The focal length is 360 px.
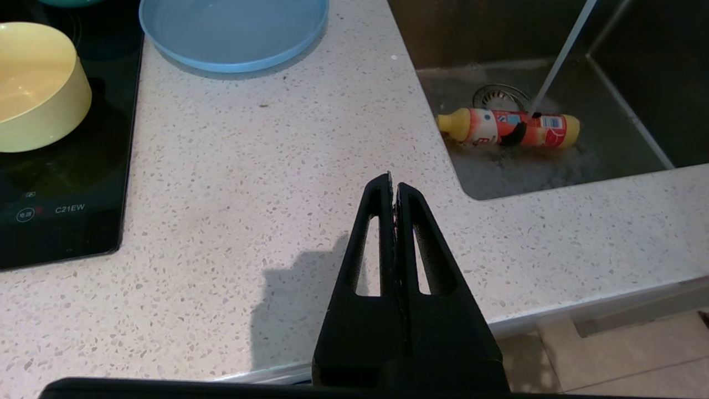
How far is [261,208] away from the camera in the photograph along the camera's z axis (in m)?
0.29

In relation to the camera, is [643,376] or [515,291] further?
[643,376]

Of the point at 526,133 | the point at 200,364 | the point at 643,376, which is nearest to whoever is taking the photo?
the point at 200,364

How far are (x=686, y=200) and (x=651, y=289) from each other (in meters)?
0.11

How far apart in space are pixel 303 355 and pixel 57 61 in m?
0.33

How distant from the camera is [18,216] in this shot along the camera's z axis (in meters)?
0.27

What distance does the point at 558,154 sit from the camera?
2.110 feet

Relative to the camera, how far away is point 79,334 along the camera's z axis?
0.23 meters

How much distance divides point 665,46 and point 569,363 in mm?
873

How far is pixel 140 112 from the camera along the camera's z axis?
32.5 centimetres

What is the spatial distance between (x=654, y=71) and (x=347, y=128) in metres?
0.64

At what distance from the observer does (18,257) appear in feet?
0.83

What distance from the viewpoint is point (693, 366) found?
3.546 ft

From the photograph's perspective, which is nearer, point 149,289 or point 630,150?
point 149,289

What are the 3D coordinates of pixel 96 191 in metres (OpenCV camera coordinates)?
(-0.204, -0.011, 0.283)

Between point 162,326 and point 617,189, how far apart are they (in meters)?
0.39

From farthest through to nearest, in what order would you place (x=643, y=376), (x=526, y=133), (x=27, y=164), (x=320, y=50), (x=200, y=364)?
(x=643, y=376) > (x=526, y=133) > (x=320, y=50) > (x=27, y=164) > (x=200, y=364)

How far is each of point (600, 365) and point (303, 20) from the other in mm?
1238

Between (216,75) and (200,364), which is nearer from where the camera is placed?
(200,364)

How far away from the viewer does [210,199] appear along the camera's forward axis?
289 millimetres

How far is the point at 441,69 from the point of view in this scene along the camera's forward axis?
71.9 cm

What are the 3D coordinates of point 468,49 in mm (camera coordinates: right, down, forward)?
(216, -299, 692)

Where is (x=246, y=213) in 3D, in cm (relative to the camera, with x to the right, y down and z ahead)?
(-8.6, 0.6, 28.5)
